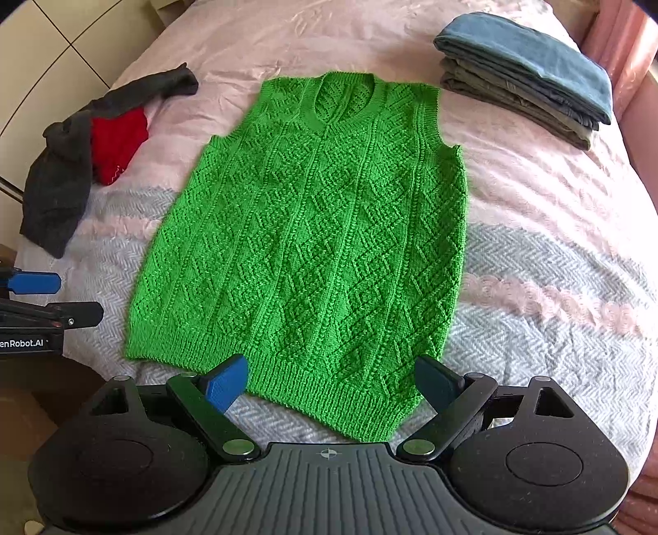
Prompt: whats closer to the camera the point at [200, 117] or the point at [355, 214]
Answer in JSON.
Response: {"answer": "point at [355, 214]"}

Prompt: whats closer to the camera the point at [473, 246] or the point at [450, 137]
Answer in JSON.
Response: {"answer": "point at [473, 246]"}

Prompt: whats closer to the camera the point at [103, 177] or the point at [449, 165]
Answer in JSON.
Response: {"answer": "point at [449, 165]"}

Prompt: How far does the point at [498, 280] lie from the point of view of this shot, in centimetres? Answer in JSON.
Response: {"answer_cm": 30.1}

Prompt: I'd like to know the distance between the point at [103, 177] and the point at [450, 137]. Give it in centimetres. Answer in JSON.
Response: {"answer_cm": 64.8}

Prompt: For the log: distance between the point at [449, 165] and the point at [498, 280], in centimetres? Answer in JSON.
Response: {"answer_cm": 16.0}

